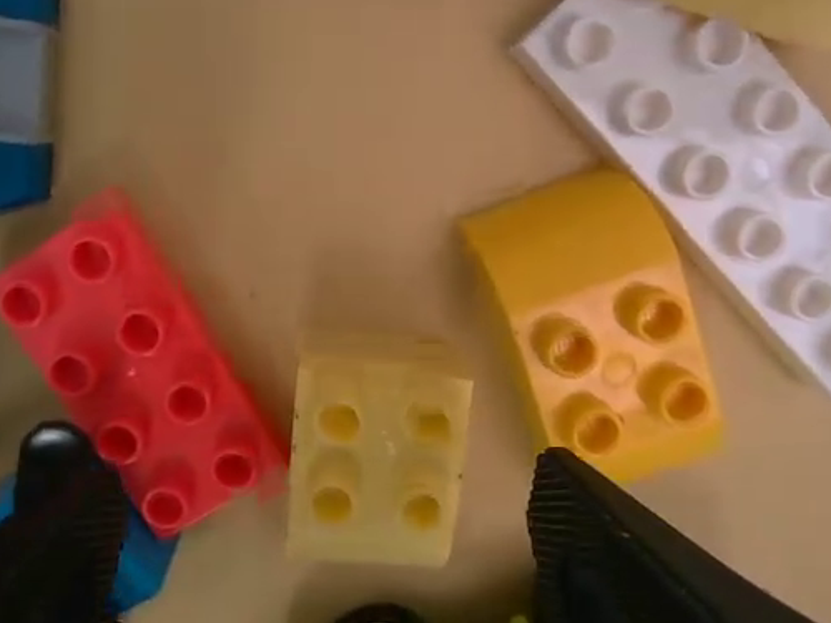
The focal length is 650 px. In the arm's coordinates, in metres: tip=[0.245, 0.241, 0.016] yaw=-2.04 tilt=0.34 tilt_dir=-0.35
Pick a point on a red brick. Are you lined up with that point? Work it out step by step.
Red brick: at (137, 366)
Where the gripper would land: (333, 427)
Gap right in the picture ≈ -0.039 m
Gap up in the picture ≈ 0.008 m
Picture right, in the arm's axes = (cos(yaw), sin(yaw)) = (cos(-2.04), sin(-2.04)) = (-0.452, -0.892)
Picture up, in the arm's axes = (-sin(yaw), cos(yaw)) = (0.892, -0.452)
Move = gap right · picture right + gap up · picture up = -0.039 · (-0.452, -0.892) + 0.008 · (0.892, -0.452) = (0.025, 0.031) m
Goal = tip + move = (0.245, 0.241) + (0.025, 0.031) = (0.270, 0.272) m
Length of the move = √(0.025² + 0.031²) = 0.040 m
Lined up (within 0.02 m)? 0.040 ≥ 0.02, so no
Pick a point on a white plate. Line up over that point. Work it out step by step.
White plate: at (702, 155)
Where the gripper would land: (333, 427)
Gap right in the picture ≈ 0.069 m
Gap up in the picture ≈ 0.050 m
Picture right, in the arm's axes = (cos(yaw), sin(yaw)) = (cos(-2.04), sin(-2.04)) = (-0.452, -0.892)
Picture up, in the arm's axes = (-sin(yaw), cos(yaw)) = (0.892, -0.452)
Move = gap right · picture right + gap up · picture up = 0.069 · (-0.452, -0.892) + 0.050 · (0.892, -0.452) = (0.013, -0.084) m
Goal = tip + move = (0.245, 0.241) + (0.013, -0.084) = (0.258, 0.157) m
Length of the move = √(0.013² + (-0.084)²) = 0.085 m
Lined up already (within 0.02 m)? 0.085 ≥ 0.02, so no
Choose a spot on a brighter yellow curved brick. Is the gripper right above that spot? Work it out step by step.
Brighter yellow curved brick: at (597, 323)
Where the gripper would land: (333, 427)
Gap right in the picture ≈ 0.049 m
Gap up in the picture ≈ 0.019 m
Picture right, in the arm's axes = (cos(yaw), sin(yaw)) = (cos(-2.04), sin(-2.04)) = (-0.452, -0.892)
Picture up, in the arm's axes = (-sin(yaw), cos(yaw)) = (0.892, -0.452)
Move = gap right · picture right + gap up · picture up = 0.049 · (-0.452, -0.892) + 0.019 · (0.892, -0.452) = (-0.005, -0.052) m
Goal = tip + move = (0.245, 0.241) + (-0.005, -0.052) = (0.240, 0.189) m
Length of the move = √((-0.005)² + (-0.052)²) = 0.052 m
Lined up (within 0.02 m)? 0.052 ≥ 0.02, so no
